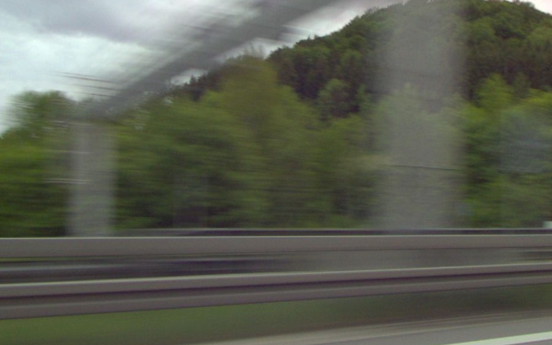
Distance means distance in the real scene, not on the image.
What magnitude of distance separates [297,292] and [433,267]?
2.15 metres

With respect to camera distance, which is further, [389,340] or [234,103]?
[234,103]

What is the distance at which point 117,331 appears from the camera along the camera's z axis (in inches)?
278

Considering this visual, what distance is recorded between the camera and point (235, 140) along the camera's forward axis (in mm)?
42481

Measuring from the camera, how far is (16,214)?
4005 cm

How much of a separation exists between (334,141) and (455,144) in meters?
13.0

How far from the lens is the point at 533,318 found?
9001 mm

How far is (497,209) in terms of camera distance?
56.7 m

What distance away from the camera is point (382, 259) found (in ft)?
28.4

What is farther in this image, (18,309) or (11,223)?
(11,223)

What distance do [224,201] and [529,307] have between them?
32.1 metres

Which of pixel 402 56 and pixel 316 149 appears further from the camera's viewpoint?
pixel 316 149

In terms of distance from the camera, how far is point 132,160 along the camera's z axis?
1874 inches

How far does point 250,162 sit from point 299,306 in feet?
114

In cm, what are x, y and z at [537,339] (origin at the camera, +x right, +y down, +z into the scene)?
(304, 187, 745)

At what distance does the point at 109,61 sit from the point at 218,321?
18.2 meters

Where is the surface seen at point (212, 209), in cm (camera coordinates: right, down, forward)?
(-419, 233, 4224)

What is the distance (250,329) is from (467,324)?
290 cm

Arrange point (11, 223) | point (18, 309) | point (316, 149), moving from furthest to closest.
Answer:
point (316, 149) → point (11, 223) → point (18, 309)

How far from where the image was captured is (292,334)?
7569mm

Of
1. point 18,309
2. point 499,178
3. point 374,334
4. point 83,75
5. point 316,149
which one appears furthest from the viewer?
point 316,149

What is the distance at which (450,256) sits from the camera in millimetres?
9408

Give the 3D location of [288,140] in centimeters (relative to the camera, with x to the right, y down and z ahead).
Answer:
(131, -324, 6858)
